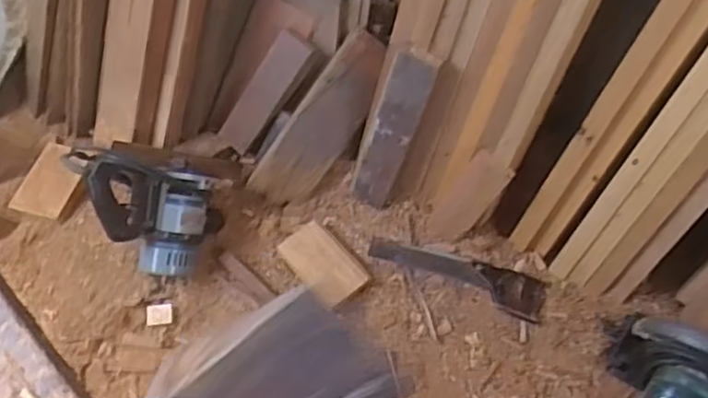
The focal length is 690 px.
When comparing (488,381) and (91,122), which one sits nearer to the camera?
(488,381)

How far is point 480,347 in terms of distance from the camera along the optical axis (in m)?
1.323

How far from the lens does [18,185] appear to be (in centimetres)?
139.8

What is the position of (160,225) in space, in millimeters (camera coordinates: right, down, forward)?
(-348, 47, 1252)

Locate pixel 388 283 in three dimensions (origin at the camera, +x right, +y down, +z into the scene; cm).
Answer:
(6.7, 16.5, 135.6)

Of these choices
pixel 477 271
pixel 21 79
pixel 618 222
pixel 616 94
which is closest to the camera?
pixel 616 94

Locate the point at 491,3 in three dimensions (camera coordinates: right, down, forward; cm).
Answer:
(21.8, -30.9, 109.8)

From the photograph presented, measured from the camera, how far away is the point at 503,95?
1169 mm

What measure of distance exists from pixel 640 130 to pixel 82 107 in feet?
3.519

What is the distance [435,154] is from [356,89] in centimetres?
19.6

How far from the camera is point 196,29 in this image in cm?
128.9

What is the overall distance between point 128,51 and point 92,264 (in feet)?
1.352

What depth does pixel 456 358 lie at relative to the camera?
1.314 m

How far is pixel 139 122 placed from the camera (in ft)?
4.522

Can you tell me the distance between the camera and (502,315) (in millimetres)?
1335

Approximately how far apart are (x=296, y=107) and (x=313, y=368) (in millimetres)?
1112

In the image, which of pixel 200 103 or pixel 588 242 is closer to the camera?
pixel 588 242

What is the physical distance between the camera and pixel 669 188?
111.5 cm

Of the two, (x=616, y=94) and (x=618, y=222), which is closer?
(x=616, y=94)

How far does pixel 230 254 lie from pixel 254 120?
0.929 ft

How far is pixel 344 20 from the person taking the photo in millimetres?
1353

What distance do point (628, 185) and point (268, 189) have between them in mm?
652

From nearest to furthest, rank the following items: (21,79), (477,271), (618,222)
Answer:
(618,222) → (477,271) → (21,79)
